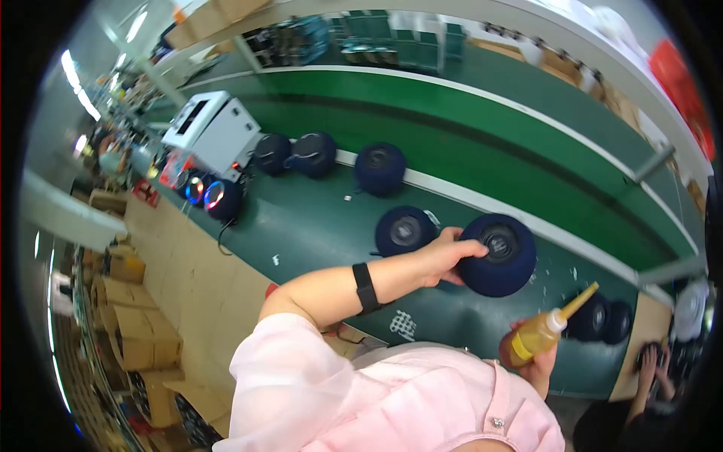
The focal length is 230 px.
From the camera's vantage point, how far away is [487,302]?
0.486 m

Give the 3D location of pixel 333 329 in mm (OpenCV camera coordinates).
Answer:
(-229, 595, 1264)

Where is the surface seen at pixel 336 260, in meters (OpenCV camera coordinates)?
(-0.091, 0.081, 0.589)

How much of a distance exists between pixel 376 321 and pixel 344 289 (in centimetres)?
26.8

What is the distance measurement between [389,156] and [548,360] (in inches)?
21.51

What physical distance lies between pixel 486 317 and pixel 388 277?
360 millimetres

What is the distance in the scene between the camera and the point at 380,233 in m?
0.505

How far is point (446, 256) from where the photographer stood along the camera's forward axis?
296 millimetres

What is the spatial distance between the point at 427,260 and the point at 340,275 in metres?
0.118

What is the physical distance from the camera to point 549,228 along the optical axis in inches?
17.94

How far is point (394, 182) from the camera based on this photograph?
577mm

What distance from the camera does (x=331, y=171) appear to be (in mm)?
631

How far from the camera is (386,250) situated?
19.59 inches

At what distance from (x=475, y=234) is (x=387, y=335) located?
327mm

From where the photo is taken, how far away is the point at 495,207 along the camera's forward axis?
51.3 cm

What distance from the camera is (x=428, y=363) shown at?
201 millimetres

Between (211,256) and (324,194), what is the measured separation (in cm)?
141.6

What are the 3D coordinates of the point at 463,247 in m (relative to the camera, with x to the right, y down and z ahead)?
(0.124, 0.026, 0.297)
